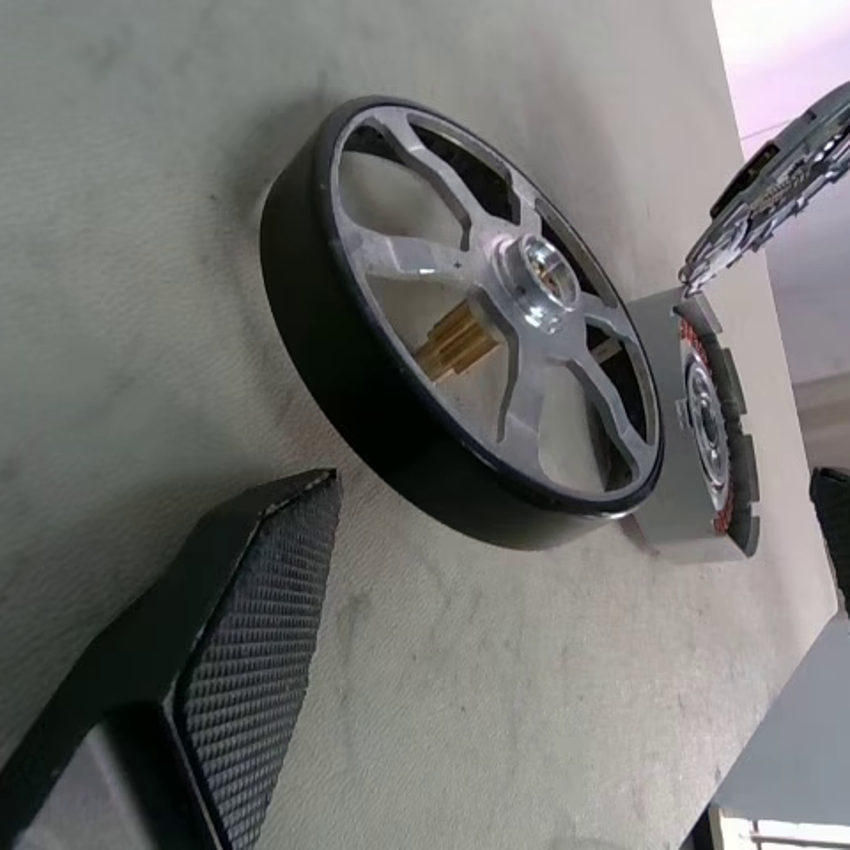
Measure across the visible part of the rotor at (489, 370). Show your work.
True size ~ 7.9 cm
Edge pixels: (306, 147), (611, 519)
Size in the image = sqrt((611 - 306)**2 + (519 - 147)**2) = 481 px
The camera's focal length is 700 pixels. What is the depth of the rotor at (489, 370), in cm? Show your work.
Distance = focal length * true size / size in the image = 700 * 7.9 / 481 = 11.5 cm
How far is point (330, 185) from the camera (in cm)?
10.0
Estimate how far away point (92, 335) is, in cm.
8.5
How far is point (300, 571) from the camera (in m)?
0.086
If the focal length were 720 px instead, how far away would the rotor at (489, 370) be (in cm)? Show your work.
Distance = focal length * true size / size in the image = 720 * 7.9 / 481 = 11.8 cm
